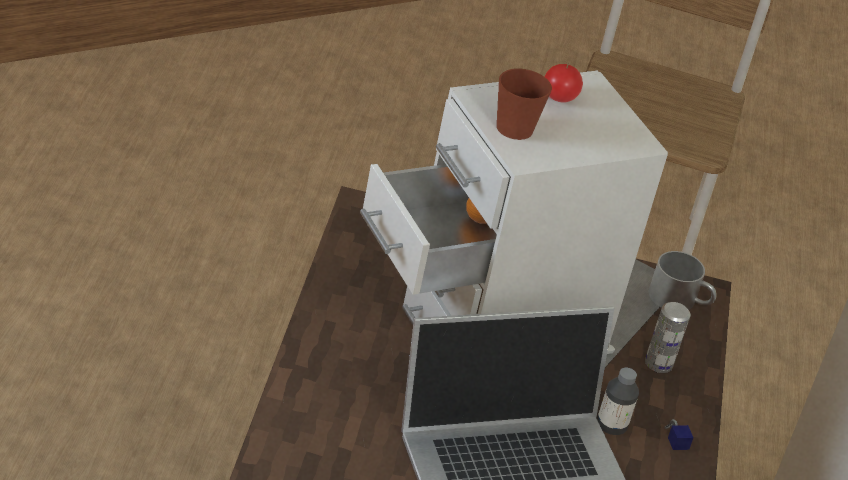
camera range to the cup at pixel column 521, row 102: 292 centimeters
depth to the laptop at pixel column 509, row 396: 312 centimeters
3D dist the block at pixel column 680, row 437 to pixel column 454, row 168: 63 centimeters
the can at pixel column 667, row 337 z-depth: 328 centimeters
the block at pixel column 680, row 437 distance to camera: 317 centimeters
